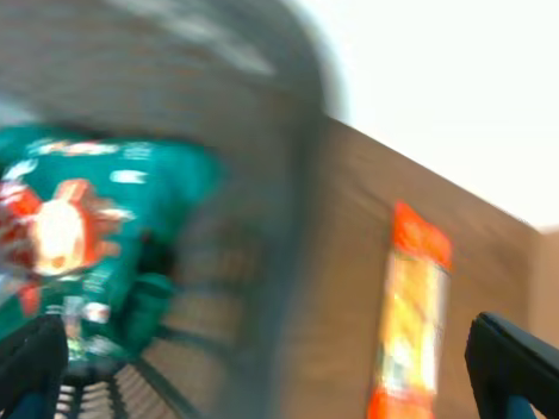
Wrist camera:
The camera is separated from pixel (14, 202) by 30.4 centimeters.
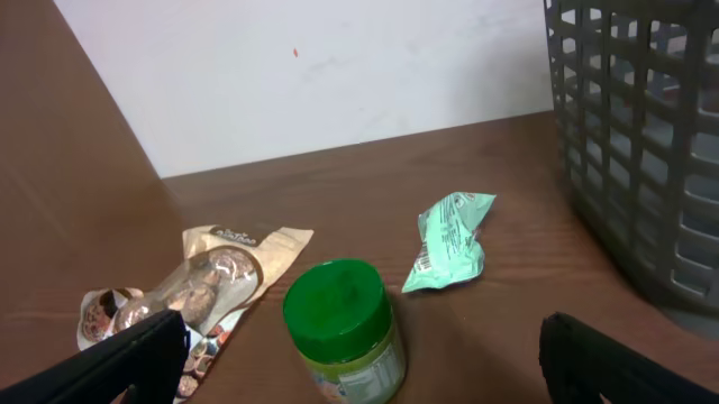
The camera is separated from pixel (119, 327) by 33.0 centimeters.
